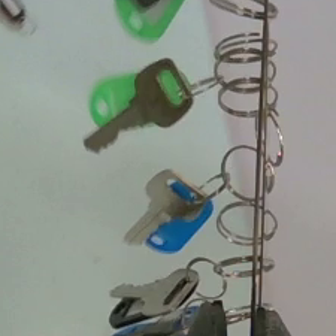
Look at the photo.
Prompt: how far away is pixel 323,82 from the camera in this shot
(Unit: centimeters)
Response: 78.7 centimeters.

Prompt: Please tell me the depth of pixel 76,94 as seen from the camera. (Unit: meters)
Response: Roughly 0.646 meters from the viewpoint.

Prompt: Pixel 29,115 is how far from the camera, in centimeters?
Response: Around 58.8 centimeters.

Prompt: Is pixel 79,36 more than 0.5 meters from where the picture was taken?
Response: yes

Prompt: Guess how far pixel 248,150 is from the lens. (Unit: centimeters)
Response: Depth: 86.4 centimeters.

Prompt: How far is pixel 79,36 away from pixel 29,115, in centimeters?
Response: 13.2 centimeters or so.

